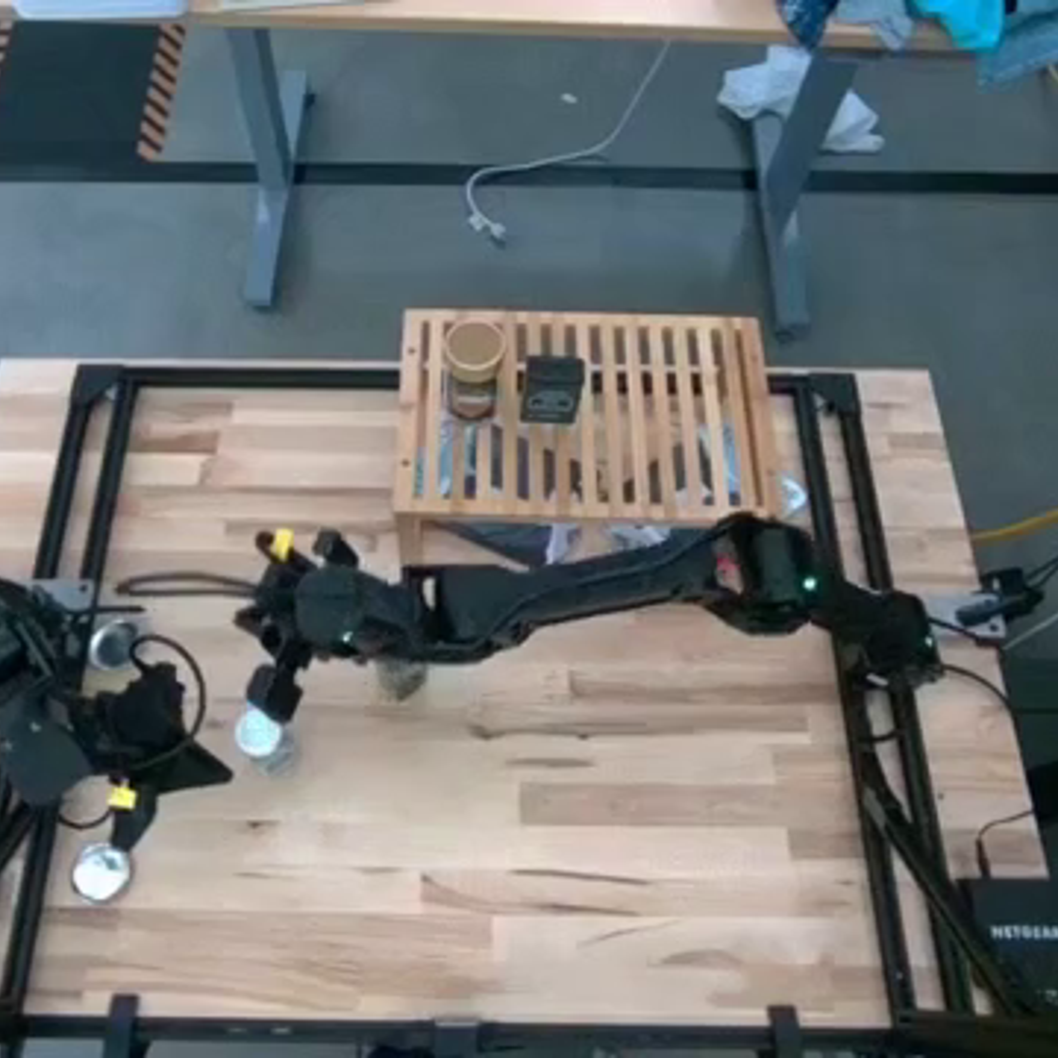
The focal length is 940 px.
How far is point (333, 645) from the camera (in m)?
0.820
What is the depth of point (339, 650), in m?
0.822
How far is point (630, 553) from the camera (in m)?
0.739
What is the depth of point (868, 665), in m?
0.924
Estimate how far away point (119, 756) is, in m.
0.810
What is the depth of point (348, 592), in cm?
73.0
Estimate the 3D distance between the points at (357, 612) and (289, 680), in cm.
13.8
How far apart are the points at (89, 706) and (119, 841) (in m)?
0.117
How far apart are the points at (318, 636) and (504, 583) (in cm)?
17.3
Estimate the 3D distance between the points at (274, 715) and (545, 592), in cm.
26.1
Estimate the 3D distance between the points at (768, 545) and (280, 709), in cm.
43.1
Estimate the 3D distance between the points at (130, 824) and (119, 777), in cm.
7.8
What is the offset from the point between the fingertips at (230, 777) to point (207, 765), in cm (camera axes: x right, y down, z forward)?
-1.7, -1.6, -2.1
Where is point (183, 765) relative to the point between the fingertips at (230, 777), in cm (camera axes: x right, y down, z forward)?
-3.1, -2.2, -4.5
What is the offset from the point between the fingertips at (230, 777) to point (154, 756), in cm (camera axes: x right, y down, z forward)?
-5.1, -3.5, -6.5
